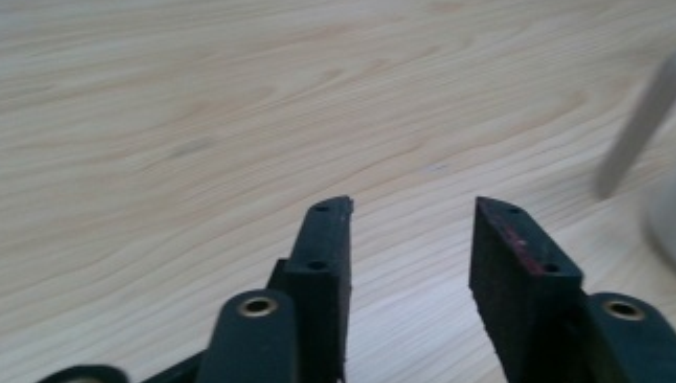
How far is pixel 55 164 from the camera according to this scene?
0.756 feet

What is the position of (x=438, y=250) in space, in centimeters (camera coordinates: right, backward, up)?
(4.4, -19.4, -2.5)

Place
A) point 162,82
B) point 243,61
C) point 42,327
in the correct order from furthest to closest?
point 243,61 → point 162,82 → point 42,327

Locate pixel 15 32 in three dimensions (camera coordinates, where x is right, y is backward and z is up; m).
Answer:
(-0.226, -0.335, 0.111)

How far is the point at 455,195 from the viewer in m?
0.219

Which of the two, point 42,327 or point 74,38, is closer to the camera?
point 42,327

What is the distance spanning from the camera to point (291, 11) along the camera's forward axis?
0.379 m

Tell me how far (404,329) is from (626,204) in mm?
137

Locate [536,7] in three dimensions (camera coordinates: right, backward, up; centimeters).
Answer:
(18.3, -40.9, 16.9)

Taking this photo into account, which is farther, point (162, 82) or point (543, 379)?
point (162, 82)

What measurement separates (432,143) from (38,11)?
32.0cm

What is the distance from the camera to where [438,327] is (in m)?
0.166

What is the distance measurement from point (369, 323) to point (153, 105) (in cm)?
18.6

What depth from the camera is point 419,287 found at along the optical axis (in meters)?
0.179

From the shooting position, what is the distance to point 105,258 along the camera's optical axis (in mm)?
188

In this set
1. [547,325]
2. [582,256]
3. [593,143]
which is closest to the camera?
[547,325]

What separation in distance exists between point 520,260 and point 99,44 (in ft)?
1.106

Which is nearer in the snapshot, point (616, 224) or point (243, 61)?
point (616, 224)

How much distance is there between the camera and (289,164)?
23.4 centimetres

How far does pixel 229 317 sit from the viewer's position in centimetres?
6.8

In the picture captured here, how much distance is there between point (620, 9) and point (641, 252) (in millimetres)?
326

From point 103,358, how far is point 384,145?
162 mm

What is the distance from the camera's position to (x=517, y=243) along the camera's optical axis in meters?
0.081
